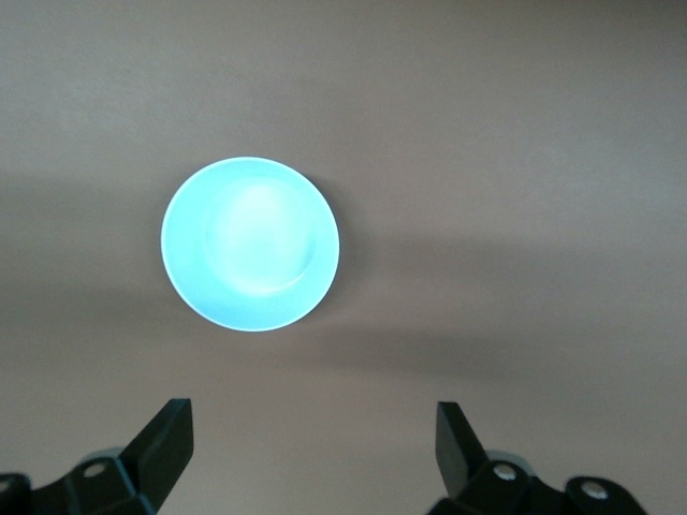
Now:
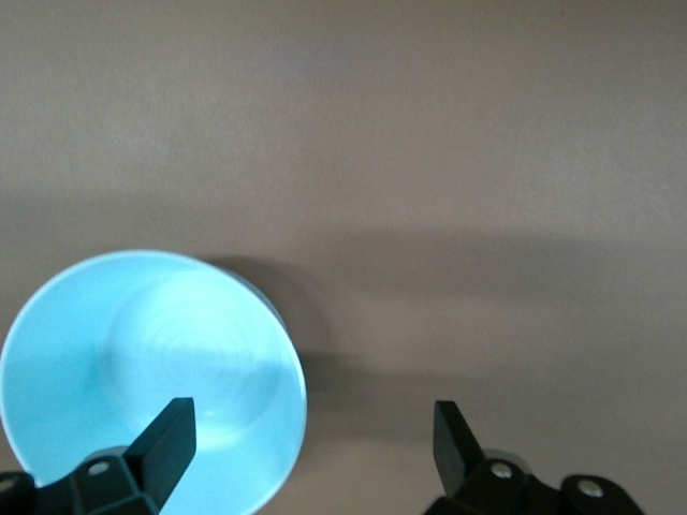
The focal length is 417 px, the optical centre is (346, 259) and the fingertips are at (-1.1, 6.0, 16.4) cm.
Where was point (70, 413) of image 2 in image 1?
[191, 260]
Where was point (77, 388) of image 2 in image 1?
[194, 246]
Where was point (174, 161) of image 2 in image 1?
[255, 108]
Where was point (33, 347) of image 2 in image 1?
[180, 215]
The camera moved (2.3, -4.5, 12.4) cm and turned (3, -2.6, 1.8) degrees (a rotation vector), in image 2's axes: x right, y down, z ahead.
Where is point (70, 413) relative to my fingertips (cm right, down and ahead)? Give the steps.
In image 1: (191, 260)
Lens distortion: small
With the camera's turn undone = (191, 260) rotated by (-3, 2.6, -1.8) degrees = (212, 286)
Shift in x = 212 - 70 = 142 px
Pixels from centre = 212 - 346 = -134 px
Depth = (focal length * move right - pixels from centre * move ahead) / shift = (417 * 2.3 - (-134) * 12.4) / 142 = (959.1 - (-1661.6)) / 142 = 2620.7 / 142 = 18.5 cm
Right of the camera ~ -12.4 cm
Down from the camera ~ 7.0 cm
From the fingertips = (right, down, depth) - fingertips = (-12.4, 7.0, 18.5) - (-1.1, 6.0, 16.4) = (-11.3, 1.0, 2.1) cm
Would the fingertips close on that exact spot? no
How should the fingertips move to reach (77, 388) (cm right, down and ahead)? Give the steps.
In image 1: (194, 246)
Lens distortion: small
With the camera's turn undone = (194, 246) rotated by (-3, 2.6, -1.8) degrees = (215, 272)
Shift in x = 215 - 77 = 138 px
Pixels from centre = 215 - 346 = -131 px
Depth = (focal length * move right - pixels from centre * move ahead) / shift = (417 * 2.3 - (-131) * 12.4) / 138 = (959.1 - (-1624.4)) / 138 = 2583.5 / 138 = 18.7 cm
Right of the camera ~ -12.2 cm
Down from the camera ~ 5.9 cm
From the fingertips = (right, down, depth) - fingertips = (-12.2, 5.9, 18.7) - (-1.1, 6.0, 16.4) = (-11.1, -0.1, 2.3) cm
Would the fingertips close on that exact spot? no
